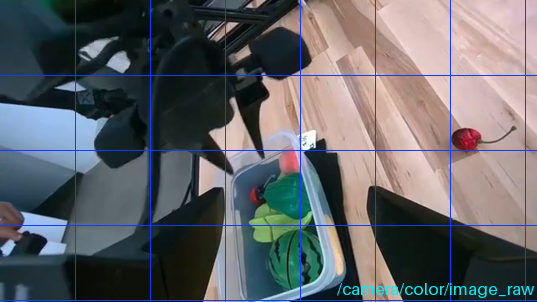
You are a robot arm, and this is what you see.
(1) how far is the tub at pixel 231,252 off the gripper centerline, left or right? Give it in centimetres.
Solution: Left 6.1 cm.
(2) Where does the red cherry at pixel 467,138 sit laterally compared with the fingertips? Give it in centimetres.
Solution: Right 17.2 cm.
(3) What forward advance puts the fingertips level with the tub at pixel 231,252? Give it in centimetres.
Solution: 15.8 cm.
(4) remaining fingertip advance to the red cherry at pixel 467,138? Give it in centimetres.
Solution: 15.0 cm.
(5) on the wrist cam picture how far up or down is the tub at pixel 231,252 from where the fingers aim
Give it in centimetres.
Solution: Down 16.4 cm.
